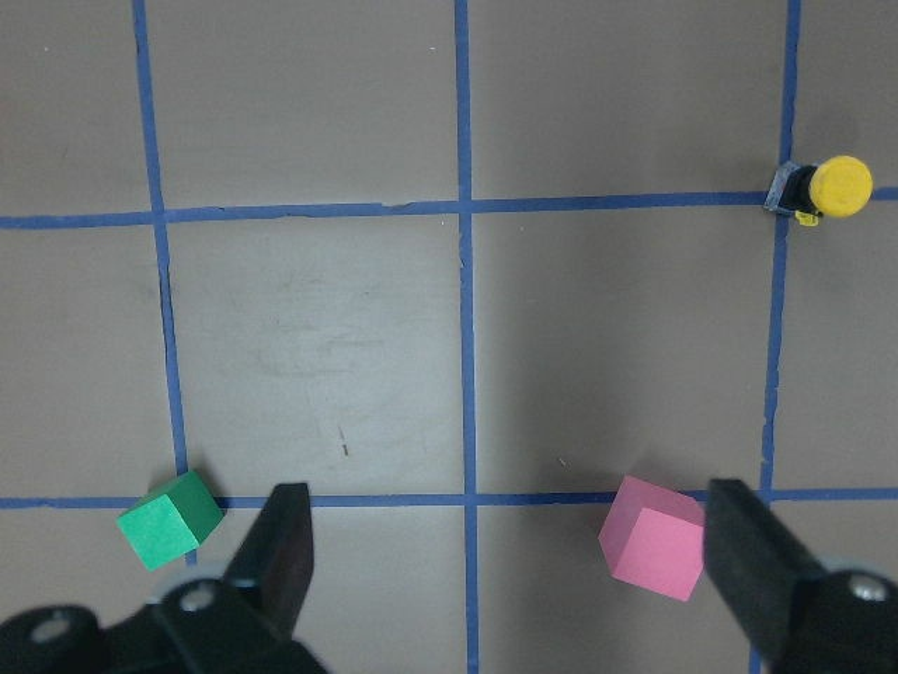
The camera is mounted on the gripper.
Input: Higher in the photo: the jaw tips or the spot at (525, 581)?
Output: In the photo, the jaw tips appear higher than the spot at (525, 581).
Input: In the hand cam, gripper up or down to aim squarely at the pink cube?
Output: Go down.
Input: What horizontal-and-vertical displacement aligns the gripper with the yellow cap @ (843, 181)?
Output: It needs 8.8 inches to the right and 3.2 inches up.
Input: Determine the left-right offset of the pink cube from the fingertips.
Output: Roughly 4.6 inches to the right for the pink cube.
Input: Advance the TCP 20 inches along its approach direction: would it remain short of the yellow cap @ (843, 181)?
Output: no
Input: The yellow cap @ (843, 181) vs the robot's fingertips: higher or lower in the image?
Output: The yellow cap @ (843, 181) is higher in the image.
